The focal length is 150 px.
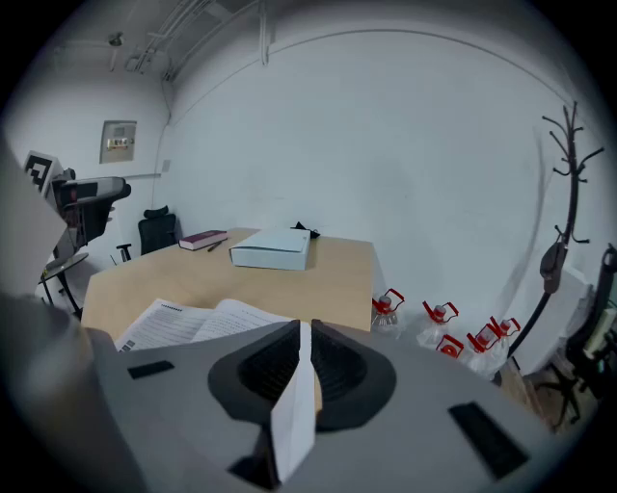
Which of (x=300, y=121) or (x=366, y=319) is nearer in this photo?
(x=366, y=319)

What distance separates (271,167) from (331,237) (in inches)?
22.48

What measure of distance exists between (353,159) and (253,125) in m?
0.719

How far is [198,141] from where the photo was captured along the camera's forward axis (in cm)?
100.4

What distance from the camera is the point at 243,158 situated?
2.874 feet

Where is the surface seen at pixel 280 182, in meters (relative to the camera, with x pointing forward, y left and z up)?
(0.833, 0.168, 0.408)

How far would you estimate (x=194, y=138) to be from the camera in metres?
1.014

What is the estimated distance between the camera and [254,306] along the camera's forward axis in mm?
279

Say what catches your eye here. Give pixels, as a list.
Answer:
- bare black coat stand (574, 193)
- white page (295, 413)

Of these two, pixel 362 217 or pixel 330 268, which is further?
pixel 362 217

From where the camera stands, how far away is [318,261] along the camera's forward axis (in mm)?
505

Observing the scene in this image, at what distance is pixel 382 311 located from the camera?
615mm

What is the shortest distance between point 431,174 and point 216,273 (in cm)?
95.9

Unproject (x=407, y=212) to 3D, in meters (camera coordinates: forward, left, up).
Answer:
(0.617, -0.485, 0.181)

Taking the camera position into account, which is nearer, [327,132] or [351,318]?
[351,318]

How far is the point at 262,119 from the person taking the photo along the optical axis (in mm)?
734

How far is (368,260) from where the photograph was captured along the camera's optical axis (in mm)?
521

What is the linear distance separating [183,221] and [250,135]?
137.4 centimetres
